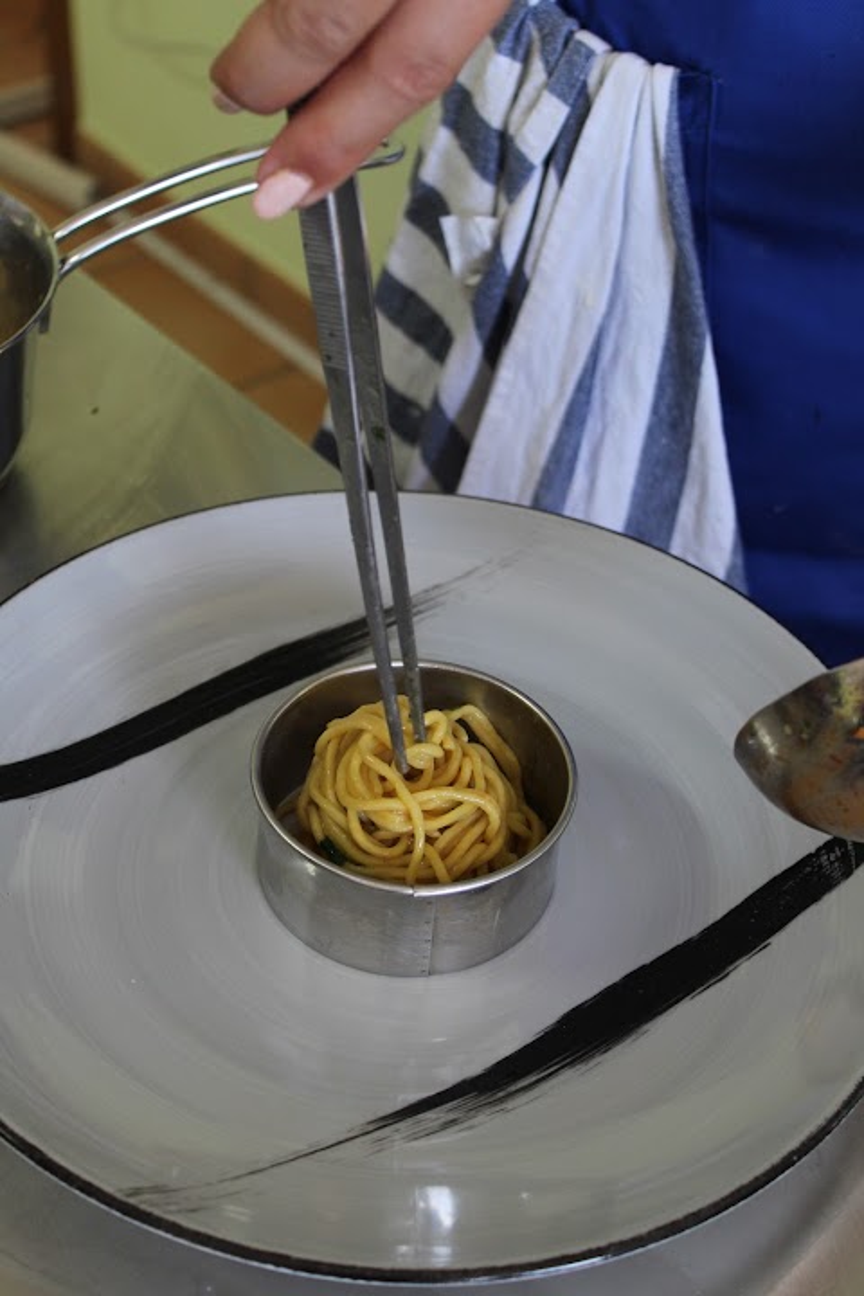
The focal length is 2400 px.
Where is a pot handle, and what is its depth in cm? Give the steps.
Pixel: (180, 202)
Edges: (54, 238), (400, 144)
Apparent size = sqrt((400 - 54)^2 + (238 - 144)^2) = 359 px
Real size ≈ 10.5 cm
Depth = focal length * real size / apparent size = 2400 * 10.5 / 359 = 70.2 cm
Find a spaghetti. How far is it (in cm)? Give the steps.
Pixel: (420, 803)
Edges: (283, 803), (537, 816)
Apparent size = sqrt((537 - 283)^2 + (816 - 803)^2) = 254 px
Real size ≈ 6.9 cm
Depth = focal length * real size / apparent size = 2400 * 6.9 / 254 = 65.2 cm
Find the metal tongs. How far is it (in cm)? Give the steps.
Pixel: (360, 436)
Edges: (333, 193), (404, 771)
Apparent size = sqrt((404 - 333)^2 + (771 - 193)^2) = 582 px
Real size ≈ 13.0 cm
Depth = focal length * real size / apparent size = 2400 * 13.0 / 582 = 53.6 cm
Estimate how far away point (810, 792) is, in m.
0.561
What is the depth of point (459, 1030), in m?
0.586
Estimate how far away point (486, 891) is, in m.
0.591
